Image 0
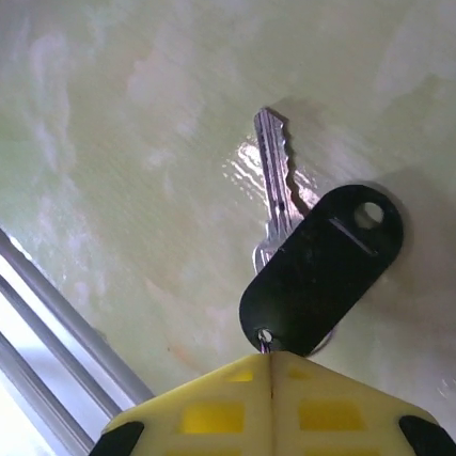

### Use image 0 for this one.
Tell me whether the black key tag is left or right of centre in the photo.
right

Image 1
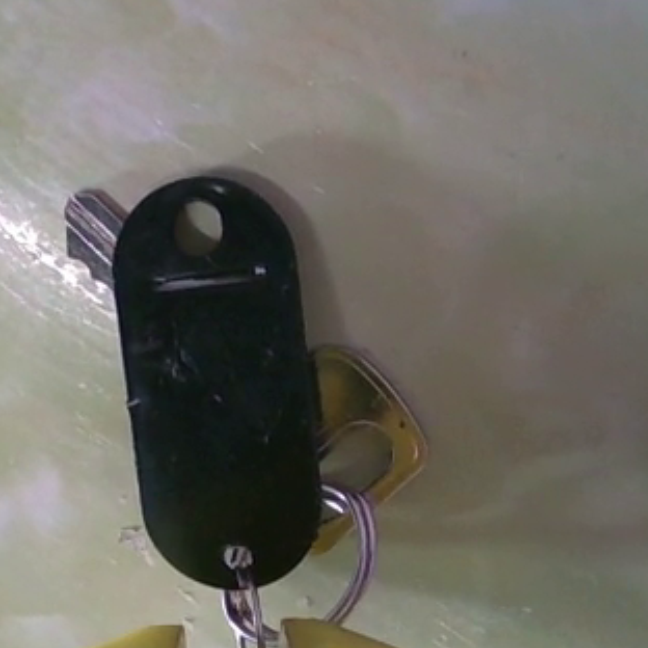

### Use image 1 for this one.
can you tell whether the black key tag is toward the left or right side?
left

